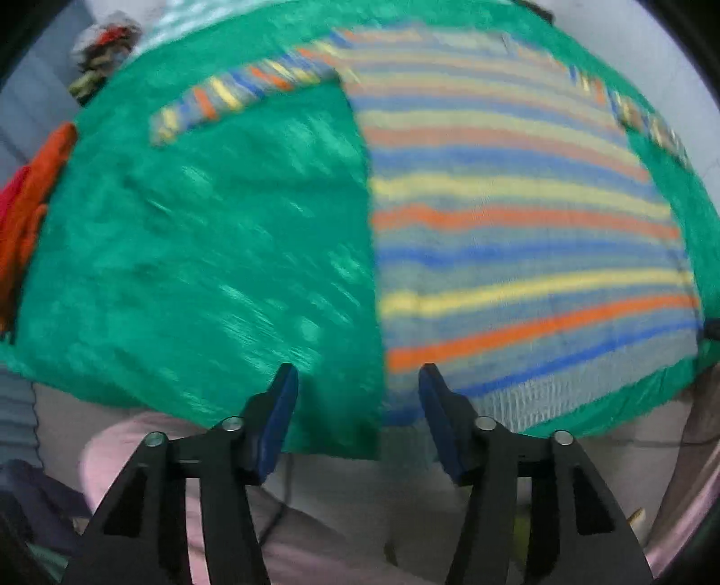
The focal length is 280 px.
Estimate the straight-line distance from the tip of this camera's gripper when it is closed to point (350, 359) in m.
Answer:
0.022

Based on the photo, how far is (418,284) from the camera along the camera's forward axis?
16.5 cm

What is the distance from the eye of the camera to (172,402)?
0.146 metres

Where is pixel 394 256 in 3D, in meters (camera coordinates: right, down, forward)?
(0.024, -0.025, 0.172)

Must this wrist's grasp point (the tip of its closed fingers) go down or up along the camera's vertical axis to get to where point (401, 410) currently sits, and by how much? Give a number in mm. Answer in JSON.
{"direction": "down", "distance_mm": 26}

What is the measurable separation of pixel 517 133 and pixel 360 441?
29.1 cm

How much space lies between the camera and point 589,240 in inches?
6.68

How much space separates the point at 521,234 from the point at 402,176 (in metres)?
0.099

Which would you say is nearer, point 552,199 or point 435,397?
point 435,397

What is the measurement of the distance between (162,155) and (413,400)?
0.345m

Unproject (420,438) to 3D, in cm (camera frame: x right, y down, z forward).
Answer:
(3.4, 7.7, 13.5)

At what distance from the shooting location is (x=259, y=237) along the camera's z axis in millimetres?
184

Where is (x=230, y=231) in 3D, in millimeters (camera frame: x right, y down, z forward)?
(-93, -48, 187)

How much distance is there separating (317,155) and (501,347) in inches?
7.62

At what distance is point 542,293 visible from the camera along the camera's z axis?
0.158 metres

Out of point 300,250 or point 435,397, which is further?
point 300,250

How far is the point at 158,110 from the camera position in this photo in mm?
268

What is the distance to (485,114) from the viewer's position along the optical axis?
209 mm

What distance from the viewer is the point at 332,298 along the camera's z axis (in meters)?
0.165

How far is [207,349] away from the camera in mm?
157

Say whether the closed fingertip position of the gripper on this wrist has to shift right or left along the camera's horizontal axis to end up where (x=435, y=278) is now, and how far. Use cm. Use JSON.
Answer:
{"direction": "right", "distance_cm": 4.8}

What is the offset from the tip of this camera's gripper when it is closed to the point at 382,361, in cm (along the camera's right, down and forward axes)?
(1.4, 0.0, 2.0)

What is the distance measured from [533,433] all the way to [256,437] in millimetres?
153

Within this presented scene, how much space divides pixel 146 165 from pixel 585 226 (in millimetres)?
459
